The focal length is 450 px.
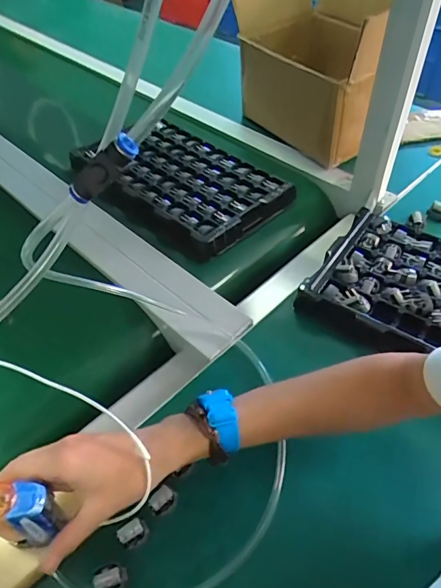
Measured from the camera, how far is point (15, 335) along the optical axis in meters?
0.613

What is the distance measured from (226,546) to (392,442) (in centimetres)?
19.0

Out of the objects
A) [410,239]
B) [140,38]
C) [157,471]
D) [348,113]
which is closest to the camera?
[140,38]

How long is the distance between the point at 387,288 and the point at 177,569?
389mm

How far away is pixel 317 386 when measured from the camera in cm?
39.7

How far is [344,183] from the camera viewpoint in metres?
0.759

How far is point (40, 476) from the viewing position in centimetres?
35.8

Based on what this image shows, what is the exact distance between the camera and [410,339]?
517 millimetres

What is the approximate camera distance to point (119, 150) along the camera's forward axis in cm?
24.5

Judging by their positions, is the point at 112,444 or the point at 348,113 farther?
the point at 348,113

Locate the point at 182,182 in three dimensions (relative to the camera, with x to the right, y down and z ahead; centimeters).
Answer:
(-6.4, -18.5, 75.1)

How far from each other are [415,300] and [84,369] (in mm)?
444

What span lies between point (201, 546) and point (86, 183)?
0.335 metres

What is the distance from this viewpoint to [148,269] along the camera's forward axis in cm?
64.0

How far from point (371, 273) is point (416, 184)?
0.776ft

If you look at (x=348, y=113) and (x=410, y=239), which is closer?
(x=410, y=239)

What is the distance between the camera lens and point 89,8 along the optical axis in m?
1.408

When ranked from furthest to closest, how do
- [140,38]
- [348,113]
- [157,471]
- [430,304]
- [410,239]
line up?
[348,113] > [410,239] > [430,304] > [157,471] > [140,38]

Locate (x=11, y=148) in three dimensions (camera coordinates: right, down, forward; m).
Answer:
(-0.393, -0.275, 0.856)

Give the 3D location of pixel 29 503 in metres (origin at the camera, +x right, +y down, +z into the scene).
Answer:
(-0.142, 0.156, 0.338)

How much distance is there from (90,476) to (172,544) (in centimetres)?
11.2

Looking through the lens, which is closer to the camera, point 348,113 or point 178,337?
point 178,337

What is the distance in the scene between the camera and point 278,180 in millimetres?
745
